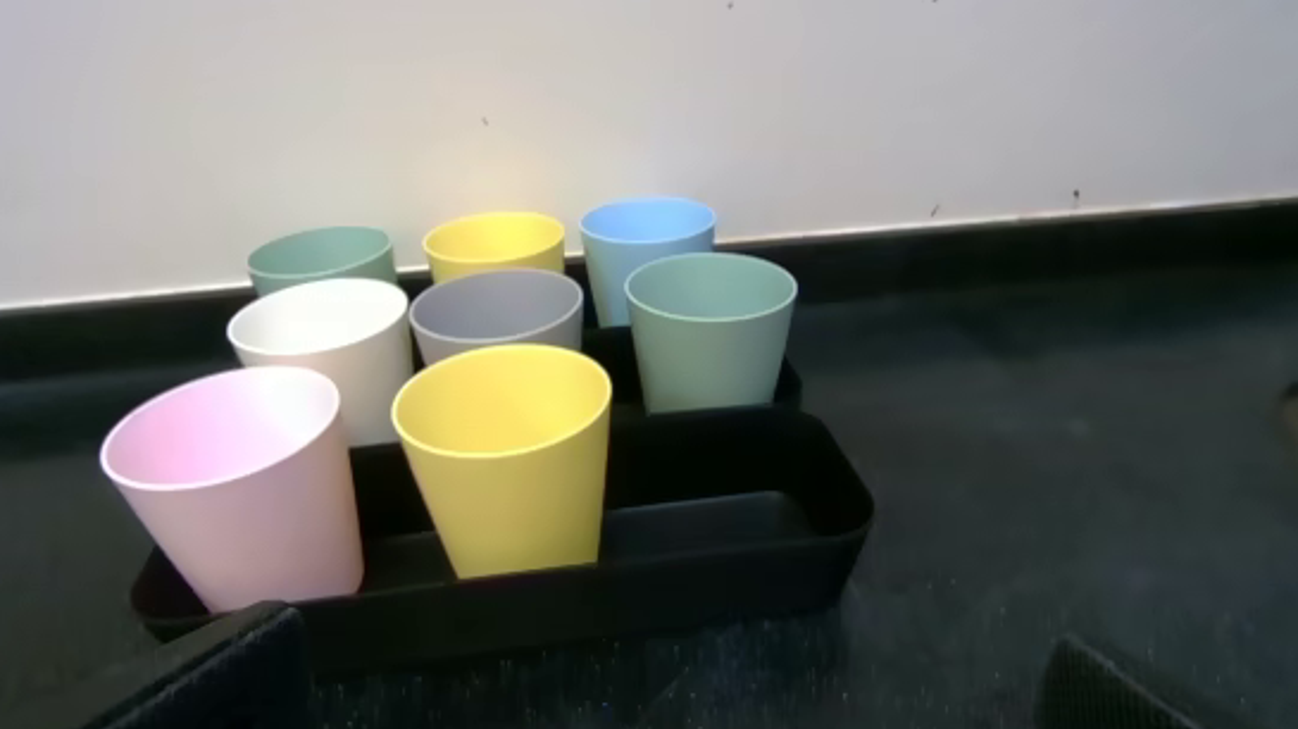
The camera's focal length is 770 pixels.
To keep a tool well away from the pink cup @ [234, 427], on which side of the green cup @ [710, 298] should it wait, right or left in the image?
right

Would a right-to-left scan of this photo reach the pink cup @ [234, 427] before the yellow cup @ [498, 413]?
no

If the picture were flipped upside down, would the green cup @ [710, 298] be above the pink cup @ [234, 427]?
no

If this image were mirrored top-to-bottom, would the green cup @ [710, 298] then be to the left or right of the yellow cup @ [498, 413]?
right

